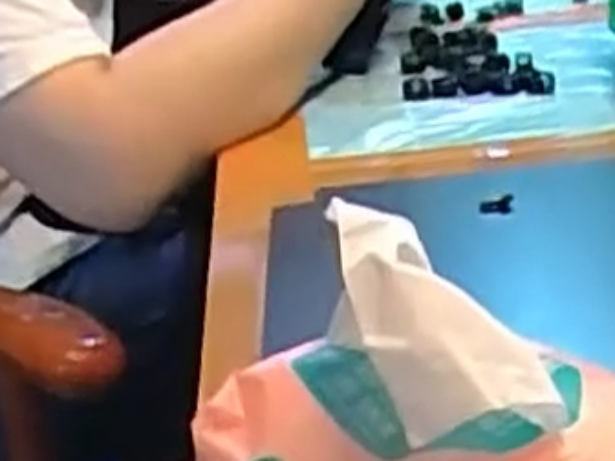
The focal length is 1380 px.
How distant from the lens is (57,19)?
75.5cm

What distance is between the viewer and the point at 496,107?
813 millimetres

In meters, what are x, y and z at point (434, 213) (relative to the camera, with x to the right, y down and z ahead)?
(0.064, -0.009, 0.694)

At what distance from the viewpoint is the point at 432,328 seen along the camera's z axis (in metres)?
0.385

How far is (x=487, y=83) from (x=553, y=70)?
0.043 m

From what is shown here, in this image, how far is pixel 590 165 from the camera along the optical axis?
0.714 m

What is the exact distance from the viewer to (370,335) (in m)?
0.393

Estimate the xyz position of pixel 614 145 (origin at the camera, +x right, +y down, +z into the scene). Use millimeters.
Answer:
(167, -47, 739)

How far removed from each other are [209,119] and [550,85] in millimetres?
210

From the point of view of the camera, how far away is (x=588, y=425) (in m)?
0.392

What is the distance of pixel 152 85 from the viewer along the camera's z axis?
0.769 meters

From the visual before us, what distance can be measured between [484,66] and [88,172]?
0.827ft

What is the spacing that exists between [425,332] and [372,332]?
17mm

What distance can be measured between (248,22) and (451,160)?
0.166 meters

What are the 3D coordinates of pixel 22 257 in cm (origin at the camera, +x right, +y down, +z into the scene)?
(-19.1, 1.8, 96.3)

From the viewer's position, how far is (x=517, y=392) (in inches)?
14.77

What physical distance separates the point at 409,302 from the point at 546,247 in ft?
0.846

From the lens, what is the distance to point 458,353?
379mm
